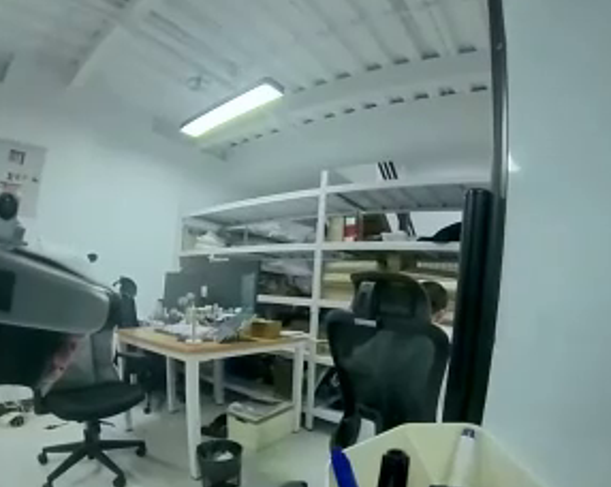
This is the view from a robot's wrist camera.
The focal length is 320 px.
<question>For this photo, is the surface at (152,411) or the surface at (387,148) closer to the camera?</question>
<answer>surface at (152,411)</answer>
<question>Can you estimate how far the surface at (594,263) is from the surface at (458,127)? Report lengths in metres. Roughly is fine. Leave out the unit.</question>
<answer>2.9</answer>
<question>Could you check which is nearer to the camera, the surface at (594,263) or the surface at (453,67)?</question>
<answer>surface at (594,263)</answer>
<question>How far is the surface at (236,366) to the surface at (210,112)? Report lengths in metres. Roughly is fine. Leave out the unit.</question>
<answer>2.3</answer>
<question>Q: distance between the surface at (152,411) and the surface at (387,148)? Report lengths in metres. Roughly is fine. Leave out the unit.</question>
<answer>3.1</answer>
